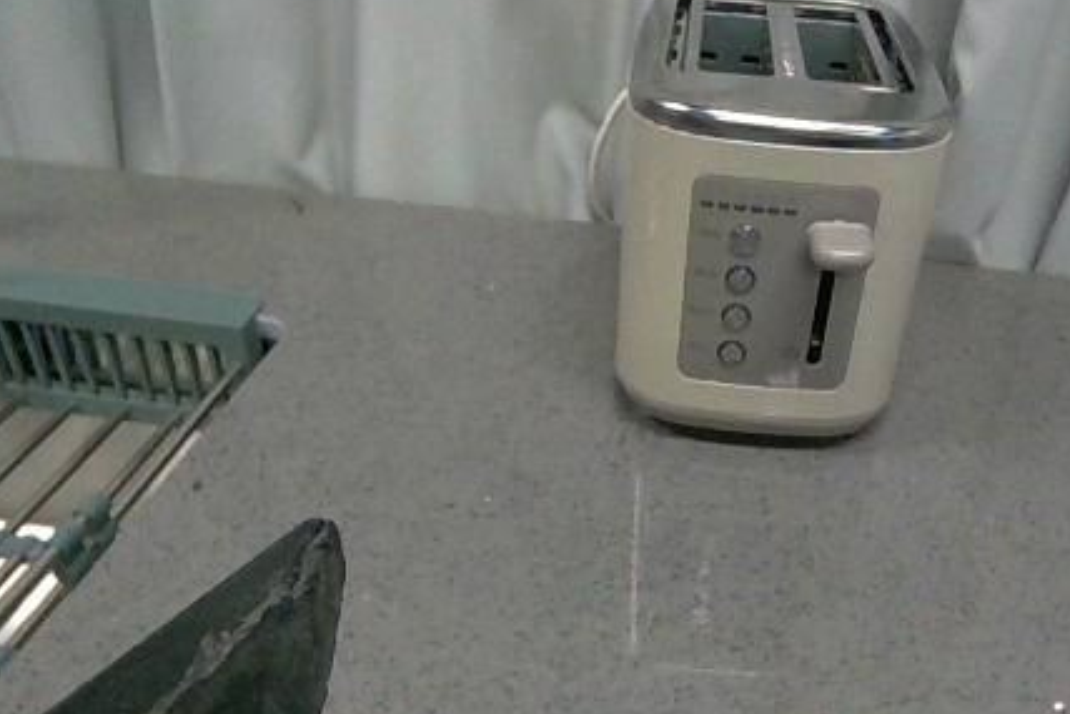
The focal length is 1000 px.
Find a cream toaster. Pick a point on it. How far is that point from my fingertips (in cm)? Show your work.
Where the fingertips would meet: pixel (741, 586), depth ≈ 10.2 cm
Cream toaster: pixel (790, 129), depth ≈ 43.2 cm
Ahead = object depth - fingertip depth = 43.2 - 10.2 = 33.0 cm
Right of the fingertips ≈ 5.0 cm
Down from the fingertips ≈ -12.8 cm
Distance = √(ahead² + right² + down²) = √(33.0² + 5.0² + (-12.8)²) = 35.7 cm
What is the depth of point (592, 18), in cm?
69.5
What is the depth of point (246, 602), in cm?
8.3
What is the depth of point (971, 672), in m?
0.41
